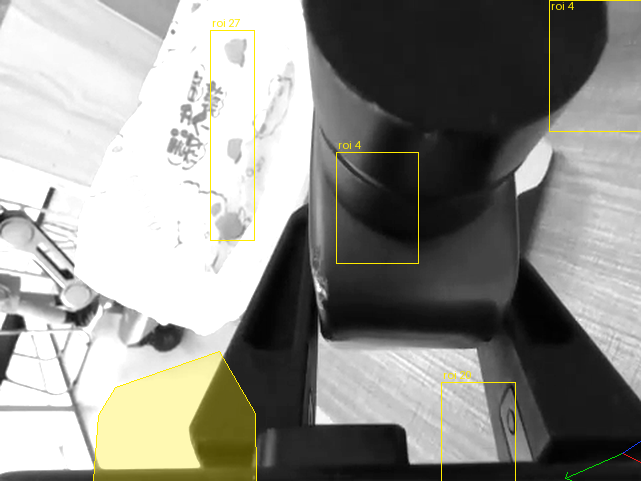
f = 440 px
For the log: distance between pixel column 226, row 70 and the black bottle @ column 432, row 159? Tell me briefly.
Around 483mm, point to point.
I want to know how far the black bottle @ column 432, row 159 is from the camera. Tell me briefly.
Approximately 52mm.
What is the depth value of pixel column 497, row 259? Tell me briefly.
Its depth is about 78mm.
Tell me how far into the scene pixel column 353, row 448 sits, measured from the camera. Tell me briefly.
I'd estimate 61mm.
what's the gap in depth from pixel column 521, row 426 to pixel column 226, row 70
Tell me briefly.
About 410mm further away.
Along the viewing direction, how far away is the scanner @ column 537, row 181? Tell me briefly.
About 242mm.
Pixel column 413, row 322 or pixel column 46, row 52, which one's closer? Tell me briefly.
Pixel column 413, row 322 is closest.
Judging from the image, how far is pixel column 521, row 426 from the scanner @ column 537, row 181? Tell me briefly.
That's roughly 200mm.
